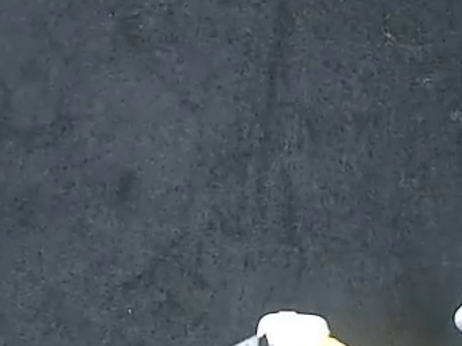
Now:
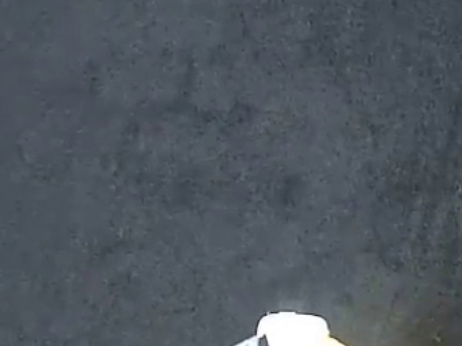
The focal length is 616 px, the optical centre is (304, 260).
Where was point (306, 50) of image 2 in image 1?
[115, 45]
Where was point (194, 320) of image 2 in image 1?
[61, 338]
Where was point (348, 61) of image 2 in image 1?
[158, 46]
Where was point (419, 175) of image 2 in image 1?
[246, 143]
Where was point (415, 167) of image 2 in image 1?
[241, 136]
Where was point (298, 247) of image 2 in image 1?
[145, 242]
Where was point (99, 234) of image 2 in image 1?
out of view
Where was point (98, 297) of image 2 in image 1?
out of view
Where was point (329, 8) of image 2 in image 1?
out of view
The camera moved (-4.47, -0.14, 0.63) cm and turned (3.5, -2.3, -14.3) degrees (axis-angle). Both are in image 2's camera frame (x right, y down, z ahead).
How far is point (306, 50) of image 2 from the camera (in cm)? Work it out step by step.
Same point in image 1: (115, 45)
Lens distortion: small
Without the rotation = (115, 45) rotated by (-3.5, 2.3, 14.3) degrees = (197, 52)
Disparity in x = 197 - 306 = -109 px
Pixels from centre = 197 - 304 = -107 px
Depth = (focal length · move right - pixels from centre · move ahead) / disparity = (616 · (-4.47) - (-107) · 0.63) / (-109) = (-2753.52 - (-67.41)) / (-109) = -2686.11 / (-109) = 24.6 cm
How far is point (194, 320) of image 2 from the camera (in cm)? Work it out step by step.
Same point in image 1: (61, 338)
Lens distortion: small
Without the rotation = (61, 338) rotated by (-3.5, 2.3, 14.3) degrees = (71, 316)
Disparity in x = 71 - 194 = -123 px
Pixels from centre = 71 - 304 = -233 px
Depth = (focal length · move right - pixels from centre · move ahead) / disparity = (616 · (-4.47) - (-233) · 0.63) / (-123) = (-2753.52 - (-146.79)) / (-123) = -2606.73 / (-123) = 21.2 cm
